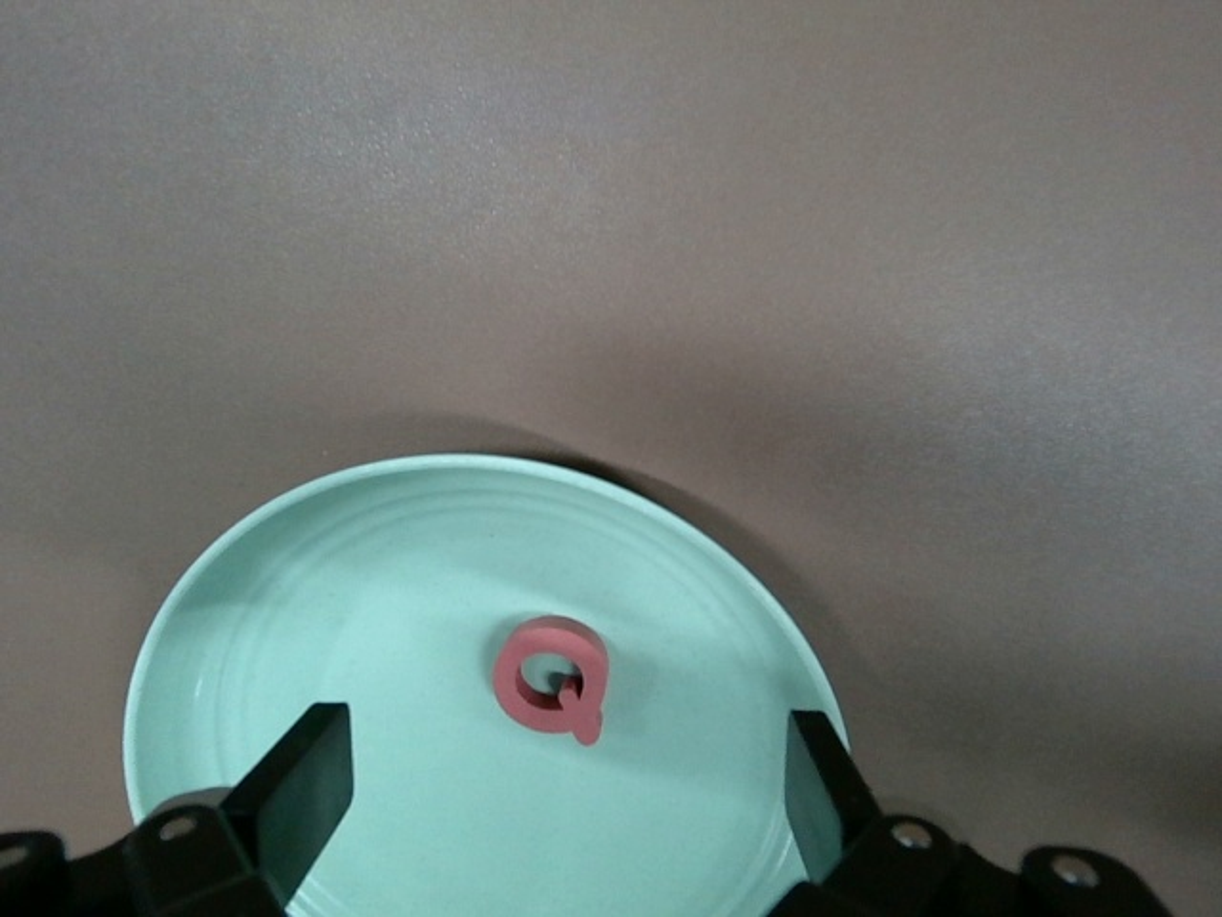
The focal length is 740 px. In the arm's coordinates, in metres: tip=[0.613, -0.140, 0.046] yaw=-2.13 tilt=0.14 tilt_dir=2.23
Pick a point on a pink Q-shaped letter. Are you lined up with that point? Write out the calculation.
Pink Q-shaped letter: pixel (575, 711)
Where the gripper would land: (587, 658)
Gap right in the image ≈ -0.004 m
Gap up in the image ≈ -0.017 m
Image right, in the arm's axes = (cos(yaw), sin(yaw)) = (cos(-2.13), sin(-2.13)) = (-0.531, -0.848)
Image up, in the arm's axes = (-sin(yaw), cos(yaw)) = (0.848, -0.531)
Move = gap right × image right + gap up × image up = -0.004 × (-0.531, -0.848) + (-0.017) × (0.848, -0.531) = (-0.012, 0.012) m
New position = tip + move = (0.613, -0.140) + (-0.012, 0.012) = (0.601, -0.128) m
Distance to move = √((-0.012)² + 0.012²) = 0.017 m
Lined up (within 0.02 m)? 0.017 < 0.02, so yes
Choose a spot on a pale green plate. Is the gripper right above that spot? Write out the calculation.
Pale green plate: pixel (375, 587)
Where the gripper would land: (587, 658)
Gap right in the image ≈ -0.061 m
Gap up in the image ≈ 0.018 m
Image right, in the arm's axes = (cos(yaw), sin(yaw)) = (cos(-2.13), sin(-2.13)) = (-0.531, -0.848)
Image up, in the arm's axes = (-sin(yaw), cos(yaw)) = (0.848, -0.531)
Move = gap right × image right + gap up × image up = -0.061 × (-0.531, -0.848) + 0.018 × (0.848, -0.531) = (0.048, 0.042) m
New position = tip + move = (0.613, -0.140) + (0.048, 0.042) = (0.661, -0.098) m
Distance to move = √(0.048² + 0.042²) = 0.064 m
Lined up (within 0.02 m)? 0.064 ≥ 0.02, so no
